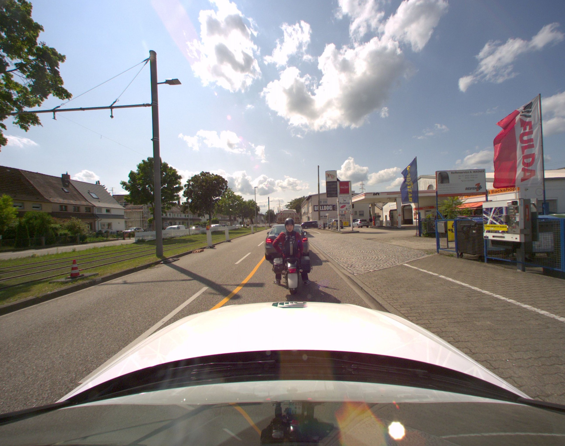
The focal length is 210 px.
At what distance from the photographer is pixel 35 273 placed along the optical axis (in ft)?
25.7

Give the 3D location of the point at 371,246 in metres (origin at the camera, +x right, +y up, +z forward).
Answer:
(4.45, -1.28, 11.02)

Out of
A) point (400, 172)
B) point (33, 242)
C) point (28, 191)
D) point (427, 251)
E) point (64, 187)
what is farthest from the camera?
point (64, 187)

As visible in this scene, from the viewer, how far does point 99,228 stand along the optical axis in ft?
122

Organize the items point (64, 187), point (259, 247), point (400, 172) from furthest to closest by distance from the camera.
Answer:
point (64, 187)
point (400, 172)
point (259, 247)

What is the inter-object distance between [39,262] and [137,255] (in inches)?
160

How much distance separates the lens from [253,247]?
13248mm

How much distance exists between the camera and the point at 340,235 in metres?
20.5

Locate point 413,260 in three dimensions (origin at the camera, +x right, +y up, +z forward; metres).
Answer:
(4.32, -1.29, 7.18)

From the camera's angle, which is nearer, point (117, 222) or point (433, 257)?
point (433, 257)

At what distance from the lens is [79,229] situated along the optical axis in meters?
24.2

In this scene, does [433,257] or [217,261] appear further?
[217,261]

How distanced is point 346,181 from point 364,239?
12.3m

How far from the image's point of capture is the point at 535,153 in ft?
27.6

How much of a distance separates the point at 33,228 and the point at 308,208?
49.8 m

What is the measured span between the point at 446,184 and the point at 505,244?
11.5 ft

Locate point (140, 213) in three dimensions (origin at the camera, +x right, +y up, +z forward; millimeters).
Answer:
(-33278, 1905, 48268)

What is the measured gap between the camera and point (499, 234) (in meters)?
5.50

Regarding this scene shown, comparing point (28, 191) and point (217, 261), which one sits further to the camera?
point (28, 191)

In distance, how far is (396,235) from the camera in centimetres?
1837

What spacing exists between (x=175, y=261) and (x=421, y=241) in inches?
542

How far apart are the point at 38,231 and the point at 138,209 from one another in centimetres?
2964

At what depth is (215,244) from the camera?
16317 mm
